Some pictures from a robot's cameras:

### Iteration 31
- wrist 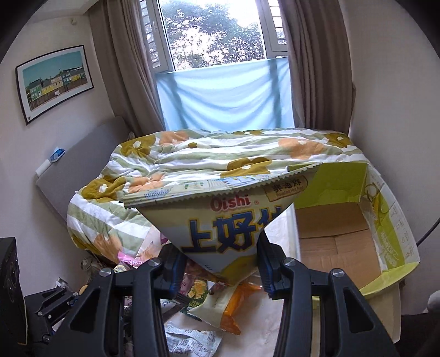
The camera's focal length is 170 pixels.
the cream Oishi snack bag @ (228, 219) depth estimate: 3 inches.

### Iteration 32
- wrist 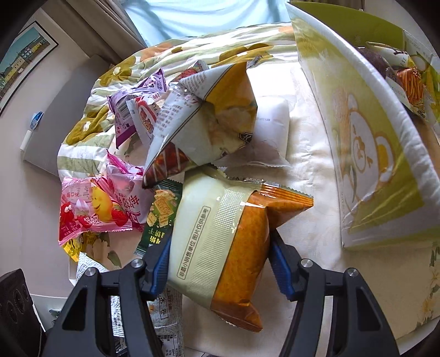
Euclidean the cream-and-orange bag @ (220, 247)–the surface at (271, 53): 31 inches.
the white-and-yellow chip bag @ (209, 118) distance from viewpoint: 4 inches.

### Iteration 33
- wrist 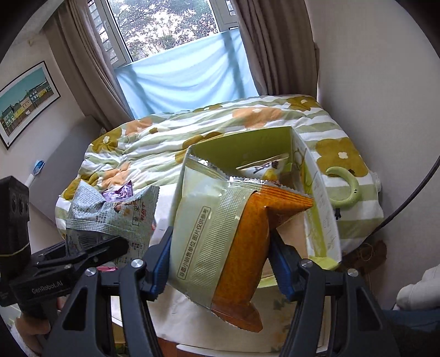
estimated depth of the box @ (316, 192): 10 inches.
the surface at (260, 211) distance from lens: 3 inches.

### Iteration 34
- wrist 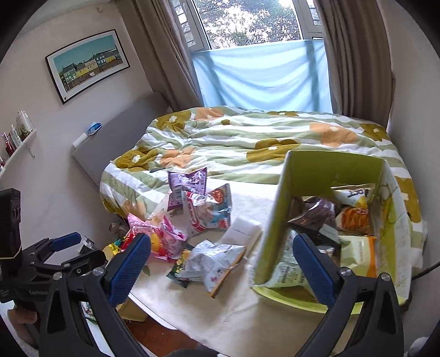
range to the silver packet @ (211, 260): 12 inches.
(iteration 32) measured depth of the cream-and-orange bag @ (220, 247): 3 inches.
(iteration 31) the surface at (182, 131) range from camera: 55 inches.
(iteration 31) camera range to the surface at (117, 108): 54 inches.
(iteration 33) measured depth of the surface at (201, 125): 42 inches.
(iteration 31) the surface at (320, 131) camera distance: 47 inches.
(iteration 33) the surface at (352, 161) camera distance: 24 inches.
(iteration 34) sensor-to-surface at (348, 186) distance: 11 inches.
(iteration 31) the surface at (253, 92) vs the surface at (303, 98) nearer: The surface at (303, 98).
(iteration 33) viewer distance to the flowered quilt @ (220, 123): 40 inches.
